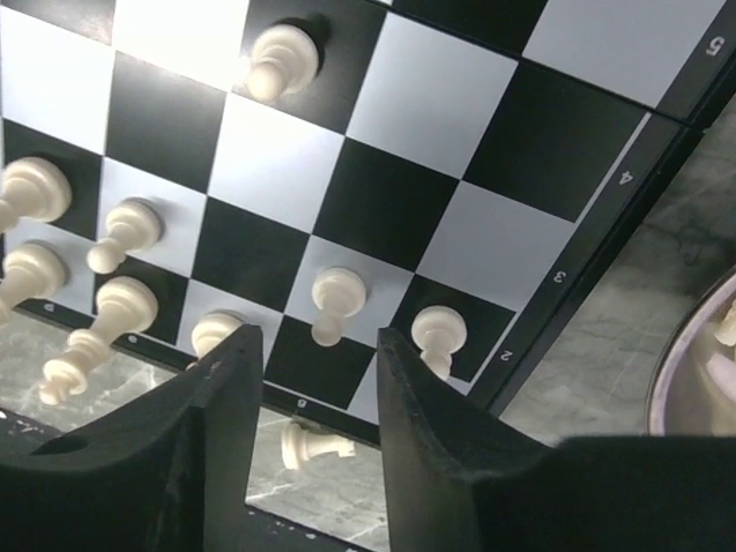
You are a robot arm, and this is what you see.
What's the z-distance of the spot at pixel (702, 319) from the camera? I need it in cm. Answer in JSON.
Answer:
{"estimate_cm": 13.7}
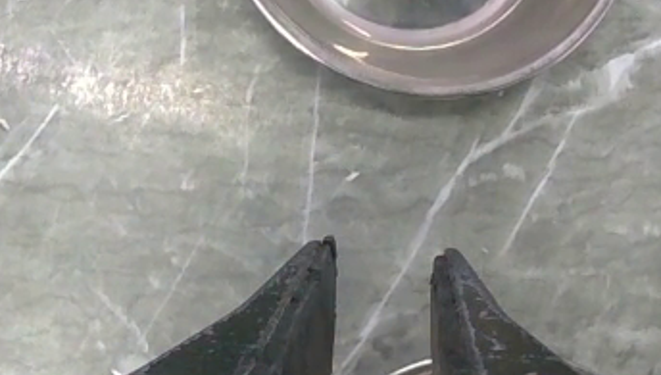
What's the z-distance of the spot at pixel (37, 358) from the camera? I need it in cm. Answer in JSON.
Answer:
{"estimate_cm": 28.3}
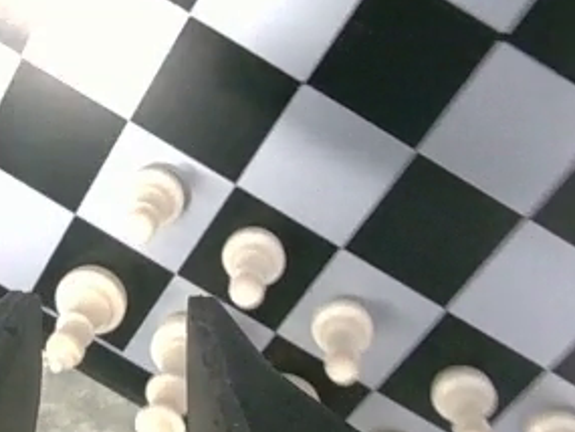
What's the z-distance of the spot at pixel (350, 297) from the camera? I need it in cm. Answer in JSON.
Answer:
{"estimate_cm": 23.6}
